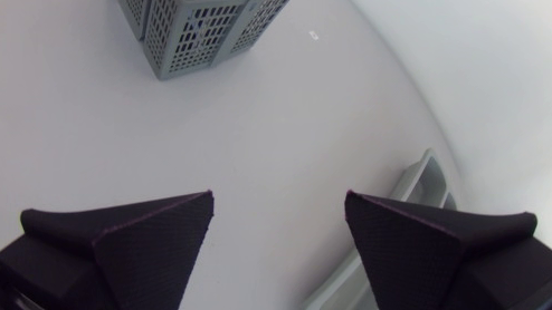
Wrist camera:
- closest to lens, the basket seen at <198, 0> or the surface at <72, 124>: basket seen at <198, 0>
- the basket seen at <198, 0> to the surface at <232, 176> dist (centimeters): 17.0
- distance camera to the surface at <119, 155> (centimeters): 20.4
